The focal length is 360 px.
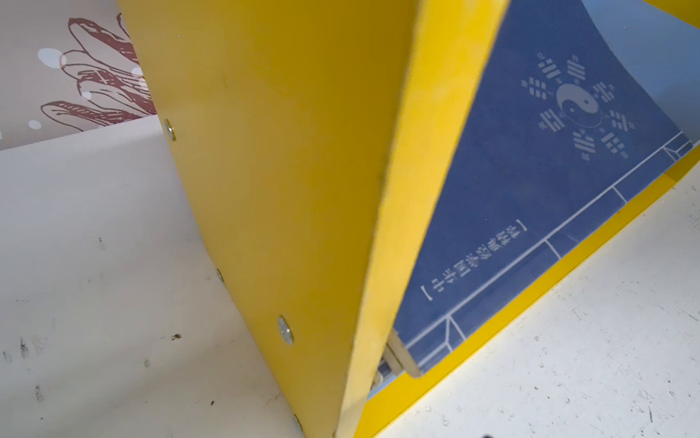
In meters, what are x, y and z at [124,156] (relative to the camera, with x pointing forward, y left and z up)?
(0.393, 0.226, 0.057)

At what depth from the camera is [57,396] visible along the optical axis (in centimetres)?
24.9

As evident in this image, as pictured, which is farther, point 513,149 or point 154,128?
point 154,128

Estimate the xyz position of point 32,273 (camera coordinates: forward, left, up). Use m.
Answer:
(0.304, 0.247, -0.041)

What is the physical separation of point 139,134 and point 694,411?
56.7 centimetres

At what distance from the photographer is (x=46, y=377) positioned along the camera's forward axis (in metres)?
0.256

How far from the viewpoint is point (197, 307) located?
0.295 meters

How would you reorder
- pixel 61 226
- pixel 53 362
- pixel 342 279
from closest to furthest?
pixel 342 279, pixel 53 362, pixel 61 226

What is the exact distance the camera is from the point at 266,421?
24.5 cm

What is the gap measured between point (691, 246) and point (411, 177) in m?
0.493

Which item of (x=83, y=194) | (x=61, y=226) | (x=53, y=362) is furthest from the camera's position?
(x=83, y=194)

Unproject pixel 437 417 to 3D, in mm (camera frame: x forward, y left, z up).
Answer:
(252, -63, -134)

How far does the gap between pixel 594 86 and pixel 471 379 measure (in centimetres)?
20.2

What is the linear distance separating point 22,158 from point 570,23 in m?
0.470

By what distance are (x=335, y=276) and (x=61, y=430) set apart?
0.876 feet

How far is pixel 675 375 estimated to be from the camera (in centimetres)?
28.2

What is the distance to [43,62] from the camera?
37.7cm

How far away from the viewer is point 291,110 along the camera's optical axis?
63 mm

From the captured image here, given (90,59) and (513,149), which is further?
(90,59)

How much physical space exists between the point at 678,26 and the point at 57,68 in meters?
0.624

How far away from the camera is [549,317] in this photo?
30.9 cm

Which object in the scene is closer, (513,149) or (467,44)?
(467,44)

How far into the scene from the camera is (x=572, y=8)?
19.5 centimetres
